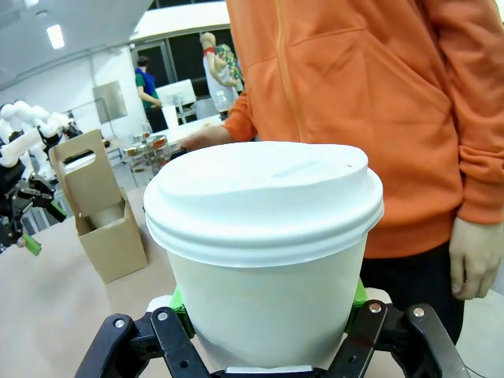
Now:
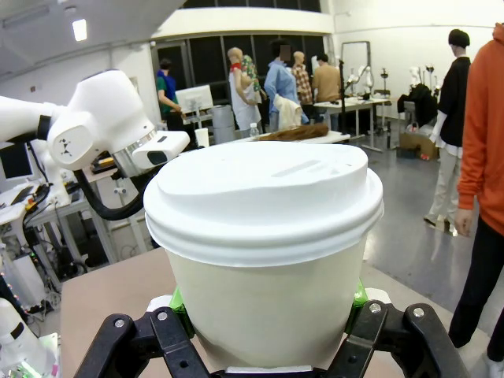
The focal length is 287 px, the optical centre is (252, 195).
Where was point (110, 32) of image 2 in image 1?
[87, 37]
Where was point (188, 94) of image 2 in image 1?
[169, 90]
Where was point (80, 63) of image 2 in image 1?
[61, 72]
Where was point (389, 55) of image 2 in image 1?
hidden
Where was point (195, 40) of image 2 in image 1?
[174, 39]
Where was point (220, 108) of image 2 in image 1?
[203, 101]
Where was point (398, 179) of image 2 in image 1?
hidden
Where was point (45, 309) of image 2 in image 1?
hidden
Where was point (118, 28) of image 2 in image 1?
[94, 32]
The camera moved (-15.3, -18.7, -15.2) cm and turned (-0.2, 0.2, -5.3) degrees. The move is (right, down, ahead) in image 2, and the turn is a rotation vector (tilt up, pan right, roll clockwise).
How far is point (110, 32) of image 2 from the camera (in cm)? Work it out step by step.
Same point in image 1: (87, 37)
Lens distortion: too large to triangulate
Estimated depth ~ 400.5 cm
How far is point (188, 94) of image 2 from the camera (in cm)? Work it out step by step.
Same point in image 1: (169, 90)
Lens distortion: too large to triangulate
Estimated depth ~ 469.4 cm
